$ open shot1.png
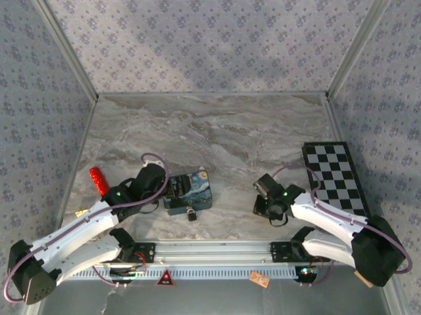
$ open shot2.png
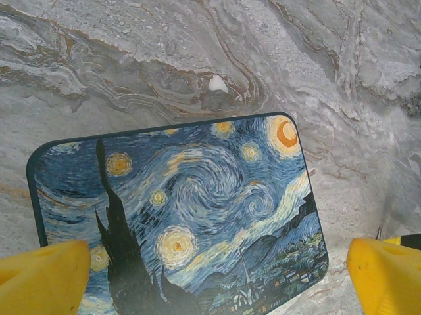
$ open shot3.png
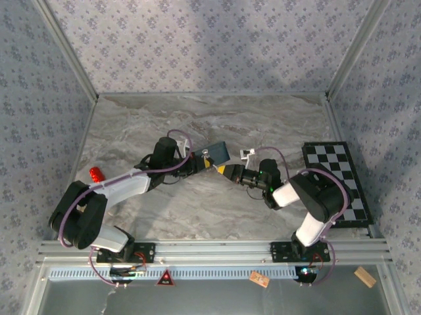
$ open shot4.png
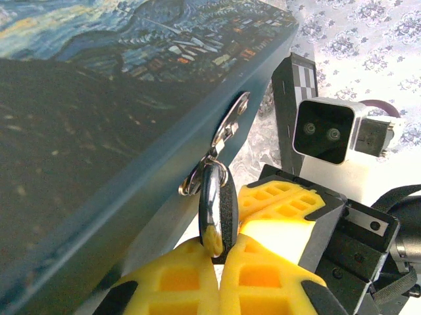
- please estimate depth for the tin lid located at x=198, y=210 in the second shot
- Around 15.2 centimetres
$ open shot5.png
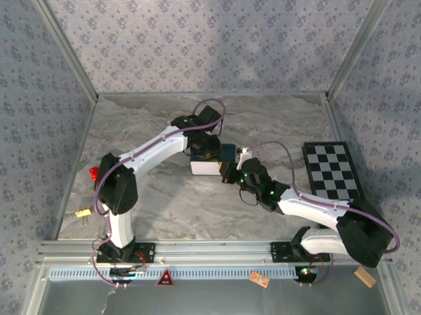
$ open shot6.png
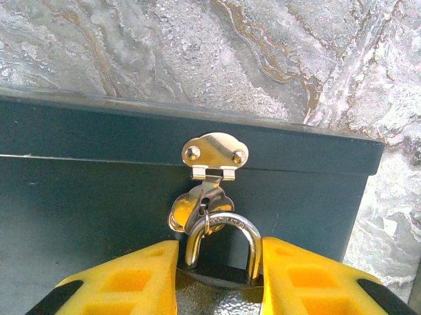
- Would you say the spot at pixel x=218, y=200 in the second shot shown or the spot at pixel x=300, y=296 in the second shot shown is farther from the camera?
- The spot at pixel x=300, y=296 in the second shot shown
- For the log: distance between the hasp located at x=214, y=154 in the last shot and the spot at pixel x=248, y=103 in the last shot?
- Around 15.1 centimetres
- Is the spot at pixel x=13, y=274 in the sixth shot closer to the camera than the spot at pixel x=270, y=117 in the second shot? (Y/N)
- Y
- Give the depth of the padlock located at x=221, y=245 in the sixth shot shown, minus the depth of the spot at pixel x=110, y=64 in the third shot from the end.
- 2.8 centimetres
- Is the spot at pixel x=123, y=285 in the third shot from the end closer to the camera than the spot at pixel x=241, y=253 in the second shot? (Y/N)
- Y
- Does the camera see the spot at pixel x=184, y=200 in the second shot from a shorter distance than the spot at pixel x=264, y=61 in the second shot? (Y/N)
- Y
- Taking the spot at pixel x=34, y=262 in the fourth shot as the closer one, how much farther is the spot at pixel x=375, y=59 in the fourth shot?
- Around 54.1 centimetres
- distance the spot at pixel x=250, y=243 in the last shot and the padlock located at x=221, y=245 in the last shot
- Around 1.4 centimetres
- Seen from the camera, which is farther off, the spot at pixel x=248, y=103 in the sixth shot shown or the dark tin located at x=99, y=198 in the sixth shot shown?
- The spot at pixel x=248, y=103 in the sixth shot shown
